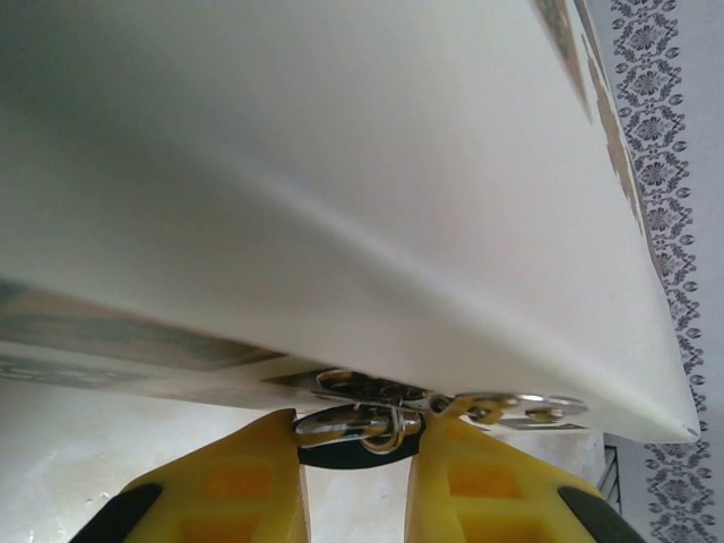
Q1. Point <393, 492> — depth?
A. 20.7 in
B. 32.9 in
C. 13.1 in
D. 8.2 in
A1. D

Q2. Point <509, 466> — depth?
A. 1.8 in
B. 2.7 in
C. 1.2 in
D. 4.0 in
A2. B

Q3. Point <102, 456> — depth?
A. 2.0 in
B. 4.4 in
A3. B

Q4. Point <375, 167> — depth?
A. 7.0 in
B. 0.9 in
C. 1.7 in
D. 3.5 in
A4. C

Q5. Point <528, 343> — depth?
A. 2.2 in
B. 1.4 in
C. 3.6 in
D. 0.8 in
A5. A

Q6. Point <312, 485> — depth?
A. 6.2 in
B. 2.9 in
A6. B

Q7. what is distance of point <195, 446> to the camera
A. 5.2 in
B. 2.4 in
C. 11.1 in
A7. A

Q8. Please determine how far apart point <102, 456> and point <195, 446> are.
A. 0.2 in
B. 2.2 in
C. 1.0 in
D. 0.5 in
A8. C

